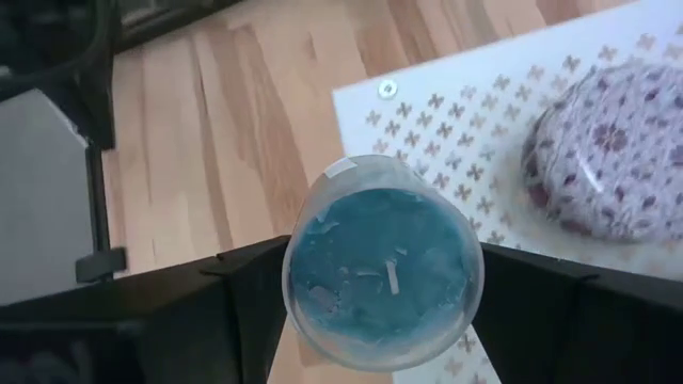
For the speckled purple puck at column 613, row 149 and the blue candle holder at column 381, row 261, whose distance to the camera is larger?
the speckled purple puck

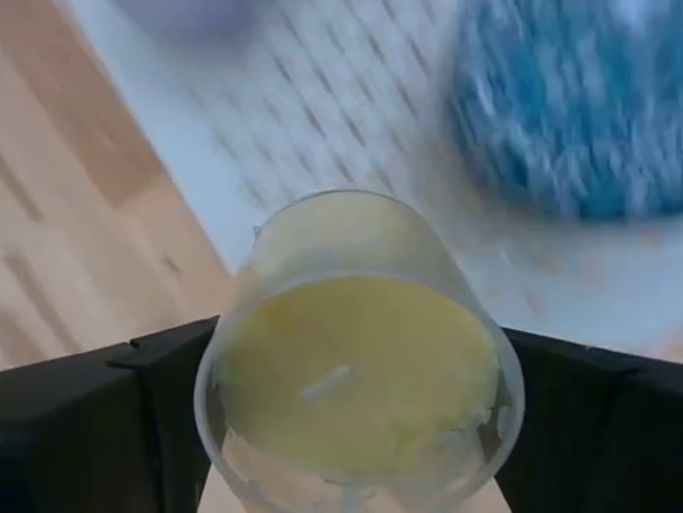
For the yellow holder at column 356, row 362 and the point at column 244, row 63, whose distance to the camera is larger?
the point at column 244, row 63

